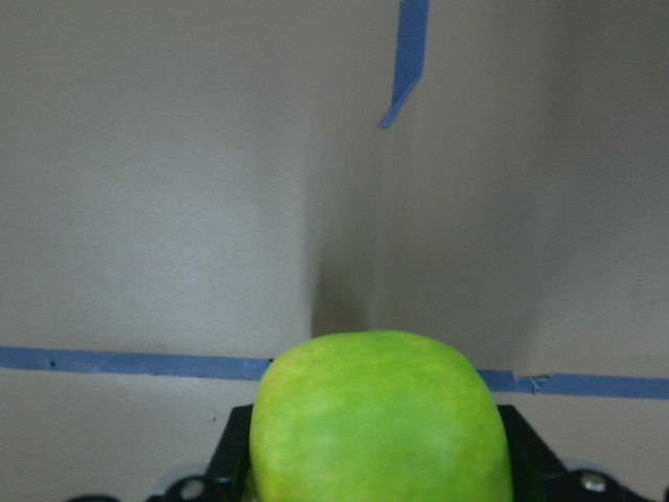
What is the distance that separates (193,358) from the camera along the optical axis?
0.655ft

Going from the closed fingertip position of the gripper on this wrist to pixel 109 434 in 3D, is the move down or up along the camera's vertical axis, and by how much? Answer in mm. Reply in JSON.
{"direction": "down", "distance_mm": 22}

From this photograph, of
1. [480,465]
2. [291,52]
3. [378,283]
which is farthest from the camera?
[378,283]

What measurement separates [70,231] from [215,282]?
58 millimetres

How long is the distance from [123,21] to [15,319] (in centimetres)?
12.5

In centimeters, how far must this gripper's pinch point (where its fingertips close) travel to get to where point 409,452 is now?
3.3

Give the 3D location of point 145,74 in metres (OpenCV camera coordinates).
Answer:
(-0.067, -0.062, 0.172)

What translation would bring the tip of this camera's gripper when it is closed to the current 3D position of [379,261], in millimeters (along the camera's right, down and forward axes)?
(5, -53, 28)

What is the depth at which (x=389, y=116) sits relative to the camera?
6.86 inches

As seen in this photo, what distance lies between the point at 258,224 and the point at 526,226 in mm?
101

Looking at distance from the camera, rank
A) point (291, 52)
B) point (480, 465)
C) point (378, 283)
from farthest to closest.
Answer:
1. point (378, 283)
2. point (291, 52)
3. point (480, 465)

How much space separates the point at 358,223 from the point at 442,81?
2.31 inches

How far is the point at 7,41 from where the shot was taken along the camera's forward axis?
16.9 cm

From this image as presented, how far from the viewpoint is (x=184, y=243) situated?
0.187 metres

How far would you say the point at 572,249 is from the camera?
18.6cm

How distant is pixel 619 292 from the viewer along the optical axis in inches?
7.49

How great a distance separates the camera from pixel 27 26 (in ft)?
0.551

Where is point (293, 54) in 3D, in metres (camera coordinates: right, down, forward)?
(-0.015, -0.068, 0.169)

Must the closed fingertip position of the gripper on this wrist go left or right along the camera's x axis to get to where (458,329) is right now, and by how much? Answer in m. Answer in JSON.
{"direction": "right", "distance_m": 0.037}

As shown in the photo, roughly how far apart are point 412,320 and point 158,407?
113mm

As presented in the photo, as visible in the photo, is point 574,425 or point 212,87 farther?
point 574,425

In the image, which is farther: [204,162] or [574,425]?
[574,425]

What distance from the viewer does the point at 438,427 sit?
0.428ft

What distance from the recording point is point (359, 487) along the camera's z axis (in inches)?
4.86

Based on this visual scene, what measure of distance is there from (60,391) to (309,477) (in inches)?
5.32

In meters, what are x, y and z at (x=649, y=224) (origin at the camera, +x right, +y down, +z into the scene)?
(0.118, -0.010, 0.183)
